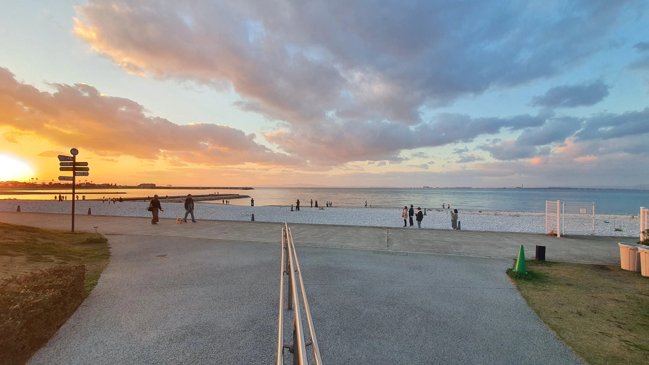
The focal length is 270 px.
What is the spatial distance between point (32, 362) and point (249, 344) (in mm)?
2685

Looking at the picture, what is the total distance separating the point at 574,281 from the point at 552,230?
9206 mm

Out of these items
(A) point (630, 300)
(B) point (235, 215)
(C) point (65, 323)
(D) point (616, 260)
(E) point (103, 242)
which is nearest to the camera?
(C) point (65, 323)

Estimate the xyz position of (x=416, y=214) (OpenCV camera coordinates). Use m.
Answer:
(6.85, 2.42, 20.36)

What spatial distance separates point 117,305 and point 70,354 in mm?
1472

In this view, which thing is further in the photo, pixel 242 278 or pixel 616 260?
pixel 616 260

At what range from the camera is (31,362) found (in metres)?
3.45

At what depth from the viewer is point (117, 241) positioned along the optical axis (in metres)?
11.0

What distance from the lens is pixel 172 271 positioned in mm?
7051

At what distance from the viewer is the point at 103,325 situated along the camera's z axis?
4.32 metres

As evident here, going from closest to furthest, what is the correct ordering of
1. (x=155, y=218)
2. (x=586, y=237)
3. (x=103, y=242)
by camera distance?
(x=103, y=242) < (x=586, y=237) < (x=155, y=218)

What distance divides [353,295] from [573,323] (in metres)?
3.69

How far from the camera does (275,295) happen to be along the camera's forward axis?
5.51 meters

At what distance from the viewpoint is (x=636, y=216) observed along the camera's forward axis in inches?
1538

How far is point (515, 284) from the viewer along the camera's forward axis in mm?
6379

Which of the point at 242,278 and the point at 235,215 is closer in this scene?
the point at 242,278

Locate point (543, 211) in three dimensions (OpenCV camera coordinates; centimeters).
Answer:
(4080, 534, 5078)

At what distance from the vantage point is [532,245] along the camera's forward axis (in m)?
10.5

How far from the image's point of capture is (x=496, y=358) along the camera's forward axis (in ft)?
11.8

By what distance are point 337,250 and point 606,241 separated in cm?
1152

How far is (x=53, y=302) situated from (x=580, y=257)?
13.4 m

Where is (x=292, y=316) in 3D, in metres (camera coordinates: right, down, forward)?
(-0.54, 2.28, 4.64)
